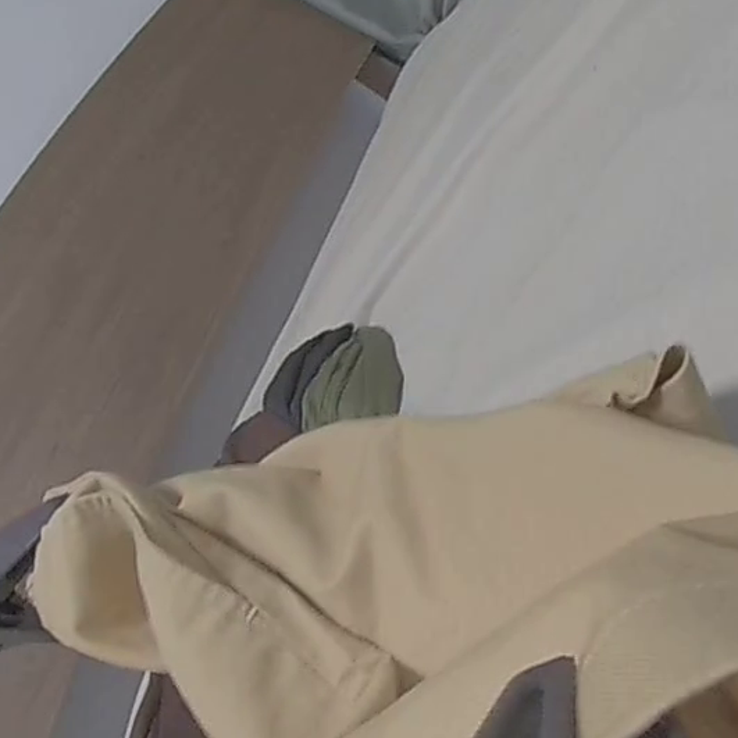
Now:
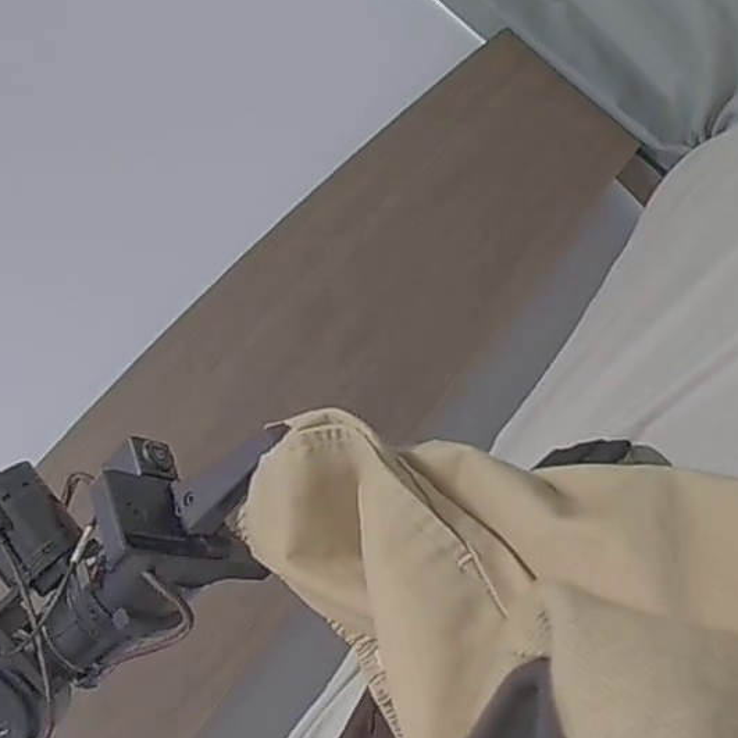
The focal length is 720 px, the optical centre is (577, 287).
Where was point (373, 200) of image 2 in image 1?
[99, 154]
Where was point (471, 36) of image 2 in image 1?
out of view
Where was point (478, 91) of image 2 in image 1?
[195, 20]
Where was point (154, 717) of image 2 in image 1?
[4, 730]
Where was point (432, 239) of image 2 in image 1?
[169, 179]
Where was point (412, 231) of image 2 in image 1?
[145, 176]
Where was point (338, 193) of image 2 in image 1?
[62, 155]
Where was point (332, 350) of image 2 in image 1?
[86, 315]
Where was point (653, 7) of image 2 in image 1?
out of view
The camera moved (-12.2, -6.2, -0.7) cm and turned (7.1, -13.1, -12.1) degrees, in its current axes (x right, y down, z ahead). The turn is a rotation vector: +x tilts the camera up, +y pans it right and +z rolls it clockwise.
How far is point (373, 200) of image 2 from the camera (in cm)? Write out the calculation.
Match in image 1: (99, 154)
Lens distortion: too large to triangulate
Depth ≈ 121.0 cm
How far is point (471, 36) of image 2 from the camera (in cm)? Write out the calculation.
Match in image 1: out of view, so can't triangulate
Depth ≈ 153.9 cm
